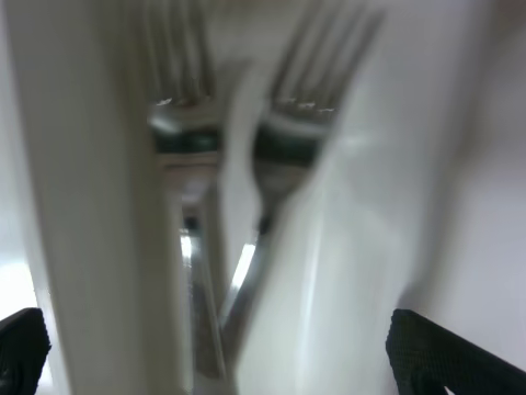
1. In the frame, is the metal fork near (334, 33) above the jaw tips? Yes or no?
Yes.
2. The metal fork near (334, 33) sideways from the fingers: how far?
The lateral move that lines the hand up with the metal fork near (334, 33) is 1.5 inches right.
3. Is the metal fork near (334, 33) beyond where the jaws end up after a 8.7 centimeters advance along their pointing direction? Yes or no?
No.
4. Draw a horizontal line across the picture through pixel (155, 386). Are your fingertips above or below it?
The fingertips appear above pixel (155, 386) in the picture.
